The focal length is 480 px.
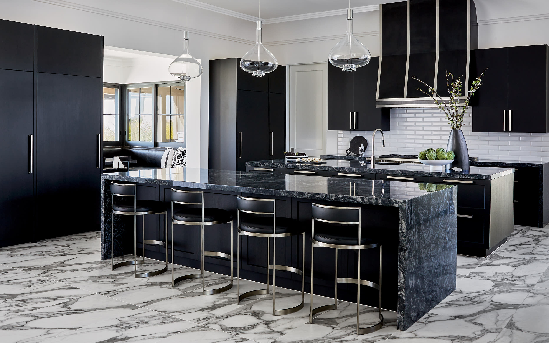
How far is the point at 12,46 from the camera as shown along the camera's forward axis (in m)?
5.11

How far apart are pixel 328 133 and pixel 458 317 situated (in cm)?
575

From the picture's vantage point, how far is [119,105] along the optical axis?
11594 mm

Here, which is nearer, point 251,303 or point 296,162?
point 251,303

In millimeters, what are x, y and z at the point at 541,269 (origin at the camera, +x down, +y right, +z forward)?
(908, 2471, 4441)

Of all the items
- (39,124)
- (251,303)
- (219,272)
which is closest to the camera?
(251,303)

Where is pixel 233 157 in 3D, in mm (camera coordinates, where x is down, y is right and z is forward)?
(-231, -679, 7910)

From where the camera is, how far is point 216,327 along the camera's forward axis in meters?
3.10

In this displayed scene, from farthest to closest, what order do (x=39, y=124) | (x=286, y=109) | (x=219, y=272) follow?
(x=286, y=109) → (x=39, y=124) → (x=219, y=272)

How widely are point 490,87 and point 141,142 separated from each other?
7.58 m

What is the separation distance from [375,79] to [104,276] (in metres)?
5.38

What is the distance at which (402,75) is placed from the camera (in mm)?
7434

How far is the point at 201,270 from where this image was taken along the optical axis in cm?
385

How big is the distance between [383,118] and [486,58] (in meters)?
1.79

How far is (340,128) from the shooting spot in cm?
827

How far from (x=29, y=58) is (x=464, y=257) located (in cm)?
511

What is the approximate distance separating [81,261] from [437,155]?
3903mm

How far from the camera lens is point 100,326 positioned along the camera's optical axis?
10.2 ft

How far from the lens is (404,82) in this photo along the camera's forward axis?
24.4 ft

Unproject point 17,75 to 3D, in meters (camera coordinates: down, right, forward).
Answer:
(-1.03, -2.77, 5.19)

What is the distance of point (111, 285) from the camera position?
398 centimetres

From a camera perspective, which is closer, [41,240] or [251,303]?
[251,303]
